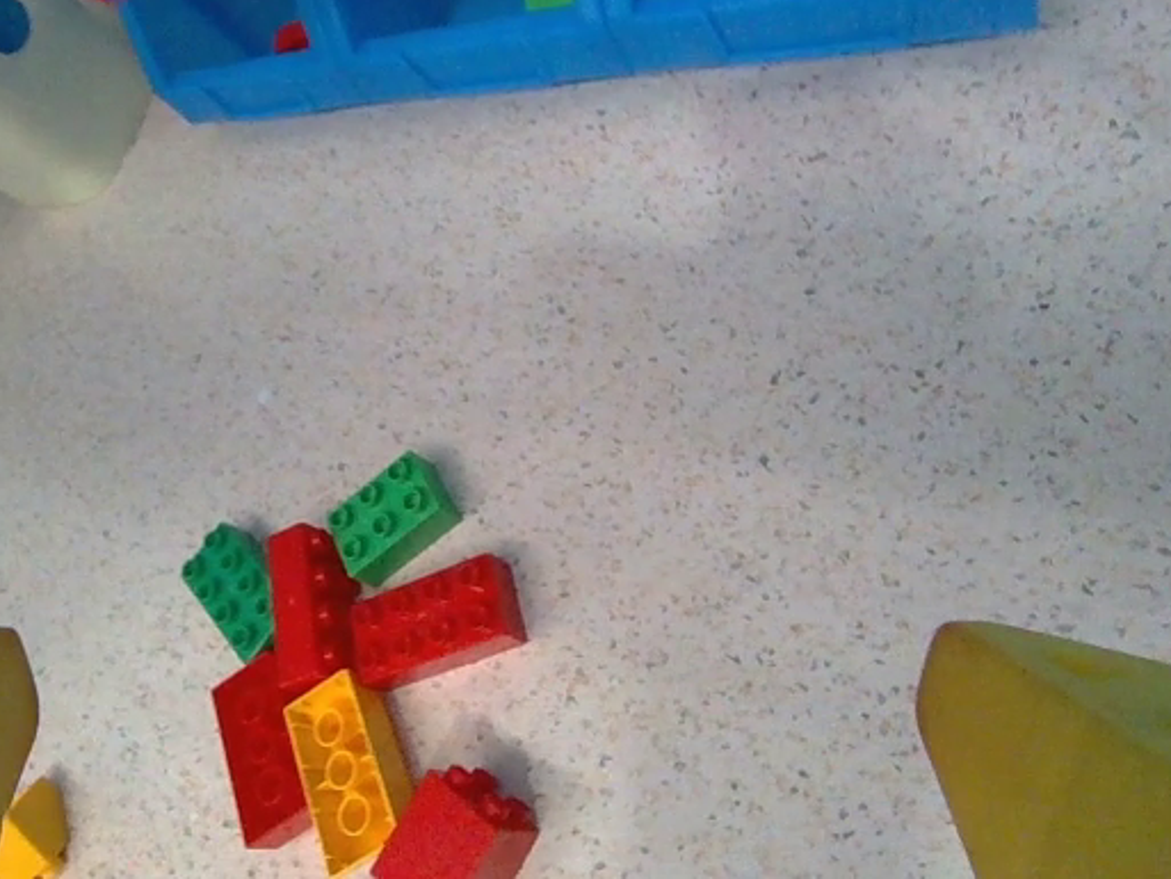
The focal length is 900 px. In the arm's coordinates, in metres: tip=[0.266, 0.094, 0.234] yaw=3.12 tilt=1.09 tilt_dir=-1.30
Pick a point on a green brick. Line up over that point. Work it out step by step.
Green brick: pixel (402, 512)
Going straight down, the gripper lands at: (842, 813)
Gap right in the picture ≈ -0.141 m
Gap up in the picture ≈ 0.112 m
Picture right, in the arm's axes = (cos(yaw), sin(yaw)) = (cos(3.12), sin(3.12)) = (-1.000, 0.022)
Picture up, in the arm's axes = (-sin(yaw), cos(yaw)) = (-0.022, -1.000)
Move = gap right × picture right + gap up × picture up = -0.141 × (-1.000, 0.022) + 0.112 × (-0.022, -1.000) = (0.139, -0.115) m
Target = tip + move = (0.266, 0.094) + (0.139, -0.115) = (0.405, -0.021) m
Distance to move = √(0.139² + (-0.115)²) = 0.180 m
Lined up before moving (within 0.02 m)? 0.180 ≥ 0.02, so no
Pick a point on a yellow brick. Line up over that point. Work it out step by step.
Yellow brick: pixel (348, 752)
Going straight down, the gripper lands at: (842, 813)
Gap right in the picture ≈ -0.163 m
Gap up in the picture ≈ 0.024 m
Picture right, in the arm's axes = (cos(yaw), sin(yaw)) = (cos(3.12), sin(3.12)) = (-1.000, 0.022)
Picture up, in the arm's axes = (-sin(yaw), cos(yaw)) = (-0.022, -1.000)
Move = gap right × picture right + gap up × picture up = -0.163 × (-1.000, 0.022) + 0.024 × (-0.022, -1.000) = (0.162, -0.028) m
Target = tip + move = (0.266, 0.094) + (0.162, -0.028) = (0.428, 0.066) m
Distance to move = √(0.162² + (-0.028)²) = 0.164 m
Lined up before moving (within 0.02 m)? 0.164 ≥ 0.02, so no
